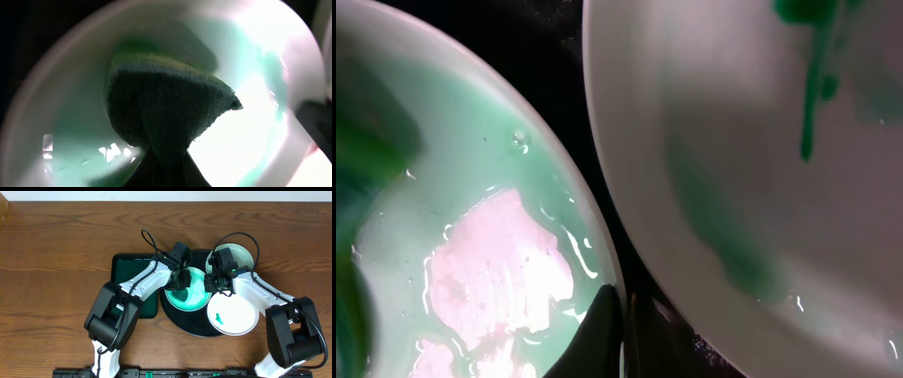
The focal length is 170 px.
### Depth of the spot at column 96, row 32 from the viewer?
7.8 cm

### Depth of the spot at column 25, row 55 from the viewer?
7.1 cm

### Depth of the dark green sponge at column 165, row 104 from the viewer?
8.0 cm

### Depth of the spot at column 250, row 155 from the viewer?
13.4 cm

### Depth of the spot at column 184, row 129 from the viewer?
8.1 cm

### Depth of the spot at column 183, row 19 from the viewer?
8.4 cm

